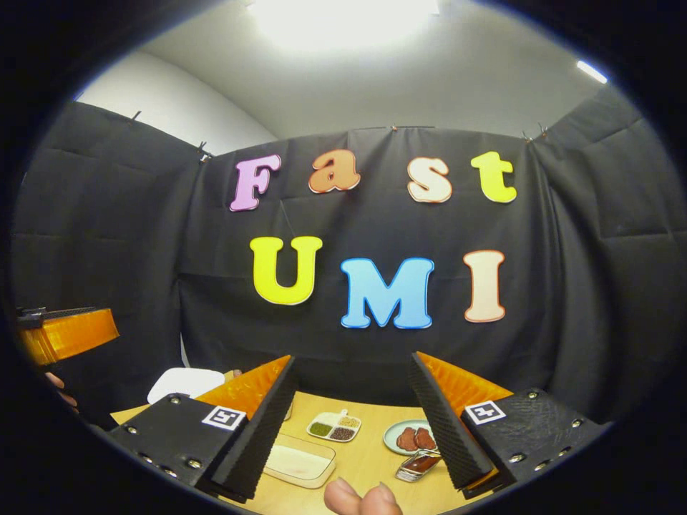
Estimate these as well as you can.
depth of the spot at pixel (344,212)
918 mm
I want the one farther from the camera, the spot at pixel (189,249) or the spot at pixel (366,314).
the spot at pixel (189,249)
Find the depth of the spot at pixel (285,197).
979 mm
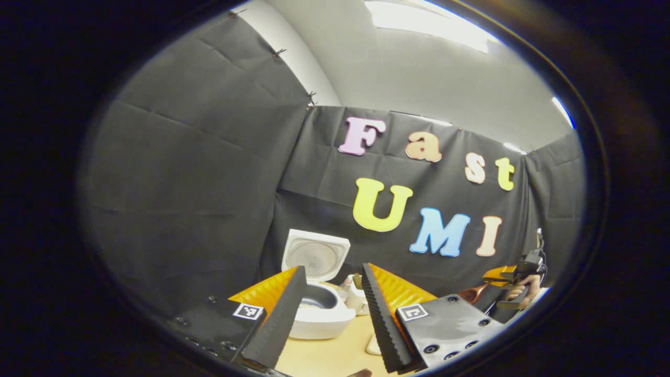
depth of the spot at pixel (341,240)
668 mm
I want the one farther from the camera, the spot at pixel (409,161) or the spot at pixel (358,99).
the spot at pixel (358,99)
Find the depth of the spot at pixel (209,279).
610 mm
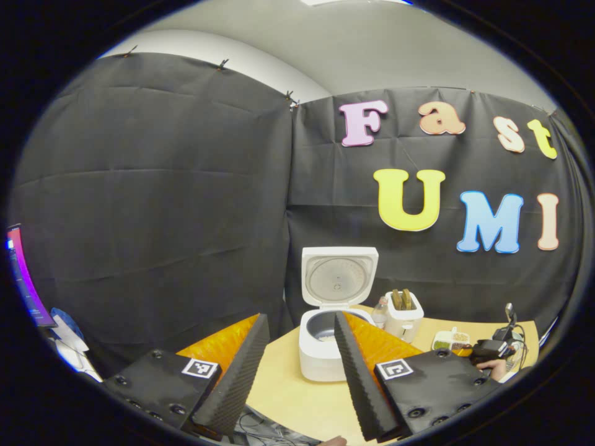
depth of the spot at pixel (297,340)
658 mm
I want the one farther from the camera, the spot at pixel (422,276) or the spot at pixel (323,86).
the spot at pixel (323,86)
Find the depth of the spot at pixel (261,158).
1090 mm
